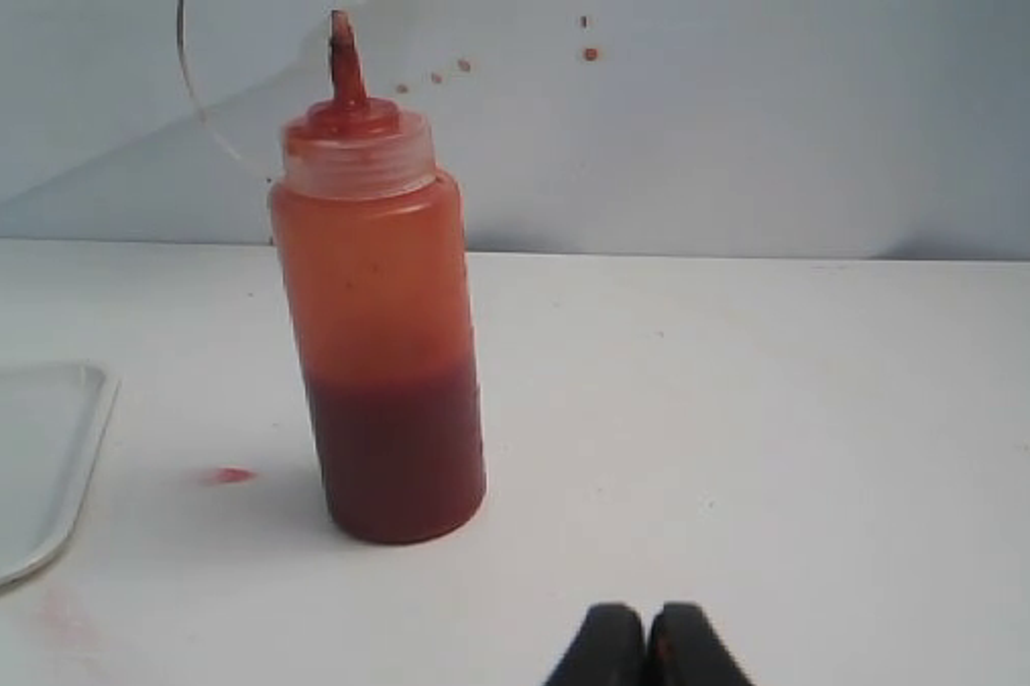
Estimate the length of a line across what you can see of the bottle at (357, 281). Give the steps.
True span ≈ 7.0 cm
Edge pixels: (287, 295), (465, 260)
Span in the image = √((465 − 287)² + (295 − 260)²) = 181 px
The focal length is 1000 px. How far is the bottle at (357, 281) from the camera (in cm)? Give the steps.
Depth = focal length × true span / span in the image = 1000 × 7.0 / 181 = 38.7 cm
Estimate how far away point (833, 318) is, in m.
0.650
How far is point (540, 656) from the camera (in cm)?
38.3
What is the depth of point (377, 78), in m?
0.670
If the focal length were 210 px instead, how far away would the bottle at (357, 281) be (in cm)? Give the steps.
Depth = focal length × true span / span in the image = 210 × 7.0 / 181 = 8.1 cm
